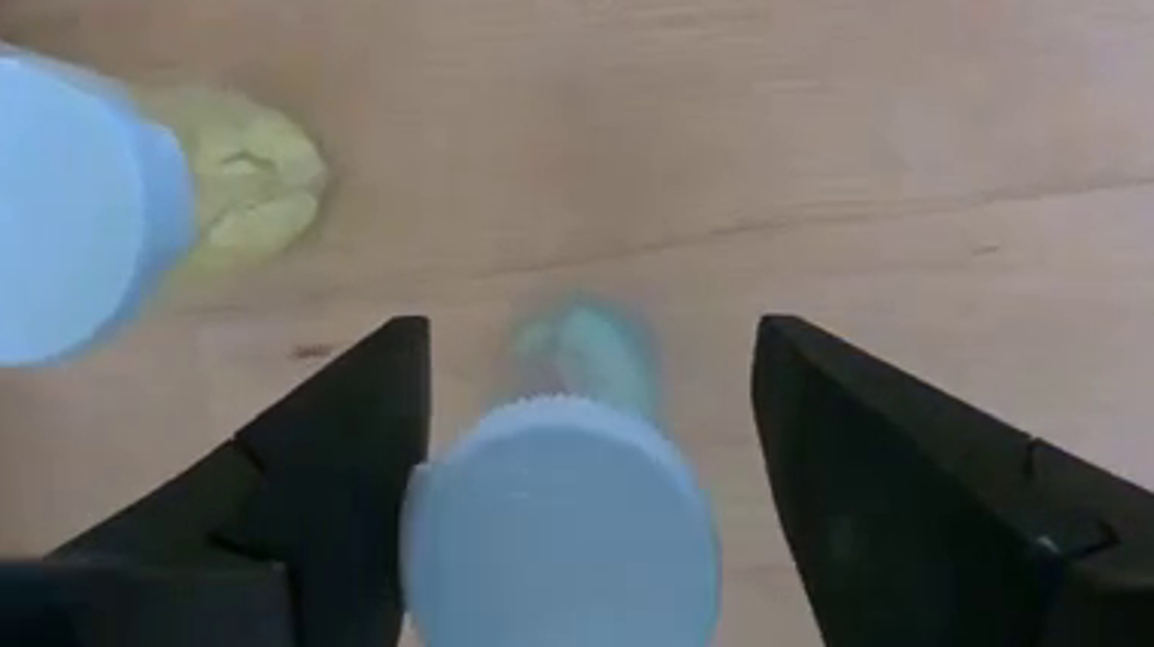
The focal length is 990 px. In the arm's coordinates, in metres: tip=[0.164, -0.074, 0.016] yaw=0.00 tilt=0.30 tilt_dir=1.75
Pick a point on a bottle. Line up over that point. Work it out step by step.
Bottle: at (566, 548)
Going straight down, the gripper lands at: (579, 365)
Error right in the picture ≈ -0.002 m
Error up in the picture ≈ -0.008 m
Picture right, in the arm's axes = (cos(yaw), sin(yaw)) = (cos(0.00), sin(0.00)) = (1.000, 0.000)
Picture up, in the arm's axes = (-sin(yaw), cos(yaw)) = (0.000, 1.000)
Move = error right × picture right + error up × picture up = -0.002 × (1.000, 0.000) + (-0.008) × (0.000, 1.000) = (-0.002, -0.008) m
New position = tip + move = (0.164, -0.074) + (-0.002, -0.008) = (0.162, -0.082) m
Distance to move = √((-0.002)² + (-0.008)²) = 0.008 m
Lined up before moving (within 0.02 m)? 0.008 < 0.02, so yes
